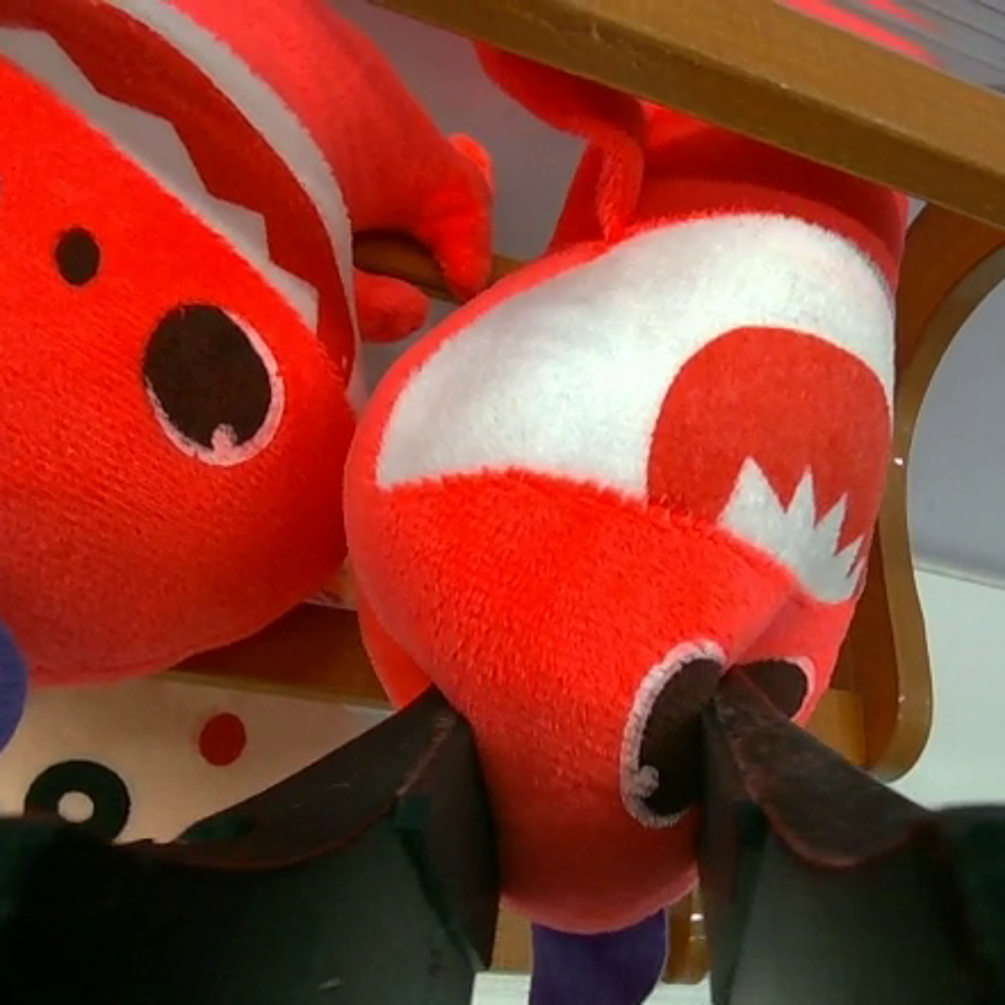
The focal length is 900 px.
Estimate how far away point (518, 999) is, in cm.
31.7
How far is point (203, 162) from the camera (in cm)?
14.1
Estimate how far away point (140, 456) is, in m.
0.124
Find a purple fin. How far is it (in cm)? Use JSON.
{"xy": [593, 981], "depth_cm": 13.1}
